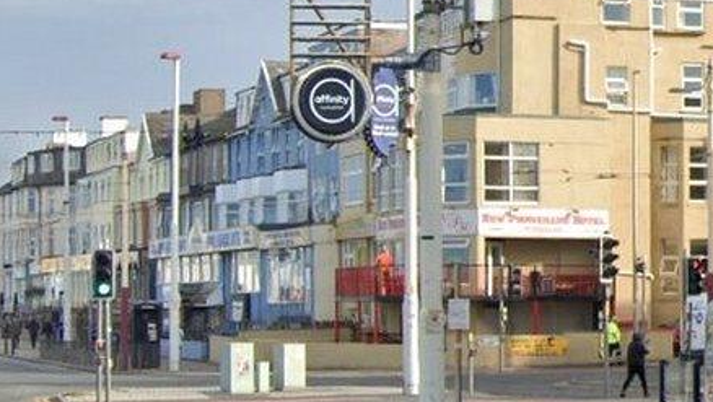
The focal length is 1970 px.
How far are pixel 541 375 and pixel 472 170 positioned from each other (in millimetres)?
9000

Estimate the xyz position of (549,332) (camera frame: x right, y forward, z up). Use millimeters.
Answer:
(6718, 68562, -4597)

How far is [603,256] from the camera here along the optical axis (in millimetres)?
46595

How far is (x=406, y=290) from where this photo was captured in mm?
43660

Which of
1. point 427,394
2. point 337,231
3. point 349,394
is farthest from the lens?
point 337,231

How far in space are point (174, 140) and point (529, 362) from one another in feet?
46.8

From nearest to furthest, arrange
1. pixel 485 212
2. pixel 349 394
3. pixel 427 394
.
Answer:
pixel 427 394, pixel 349 394, pixel 485 212

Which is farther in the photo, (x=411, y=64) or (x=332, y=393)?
(x=332, y=393)

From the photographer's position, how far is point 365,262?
7592 cm

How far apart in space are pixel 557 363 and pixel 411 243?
2525cm

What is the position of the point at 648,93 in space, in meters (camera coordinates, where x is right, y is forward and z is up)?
(10.42, 70.02, 3.84)

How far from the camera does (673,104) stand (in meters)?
71.3

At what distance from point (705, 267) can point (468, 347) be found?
8.65 metres

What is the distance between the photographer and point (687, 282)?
4544 cm

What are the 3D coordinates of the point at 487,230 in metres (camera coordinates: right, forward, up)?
(4.45, 66.91, -0.99)

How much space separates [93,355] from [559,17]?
71.9 feet

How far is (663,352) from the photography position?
6720 centimetres

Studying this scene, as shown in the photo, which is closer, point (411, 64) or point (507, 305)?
point (411, 64)

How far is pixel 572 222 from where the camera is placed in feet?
222

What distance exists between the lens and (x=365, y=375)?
6275 cm

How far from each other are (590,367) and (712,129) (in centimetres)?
1377

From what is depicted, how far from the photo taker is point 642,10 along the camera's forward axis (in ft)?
232
